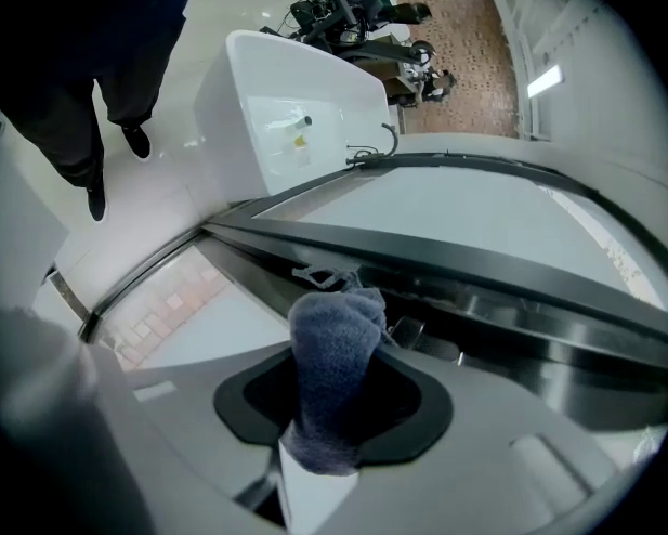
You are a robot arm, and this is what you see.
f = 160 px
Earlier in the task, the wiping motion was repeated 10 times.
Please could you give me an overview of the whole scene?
A gripper holds a fuzzy grey-blue cloth in front of a dark-framed structure with glass-like panels. Behind it are a white basin, a pale tiled floor and a person in dark trousers and shoes. Some dark mechanical equipment stands near the top of the view.
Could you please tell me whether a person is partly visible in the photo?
Yes, a person is visible.
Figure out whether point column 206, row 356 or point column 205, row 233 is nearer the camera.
Point column 206, row 356 is nearer.
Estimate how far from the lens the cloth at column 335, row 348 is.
About 8.4 centimetres from the camera.
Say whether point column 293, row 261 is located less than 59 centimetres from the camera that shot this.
yes
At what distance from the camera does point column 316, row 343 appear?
It's roughly 8.5 centimetres from the lens.
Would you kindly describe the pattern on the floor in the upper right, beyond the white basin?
It is a brownish floor with a speckled, mottled pattern.
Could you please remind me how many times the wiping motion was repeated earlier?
The wiping motion was repeated 10 times.
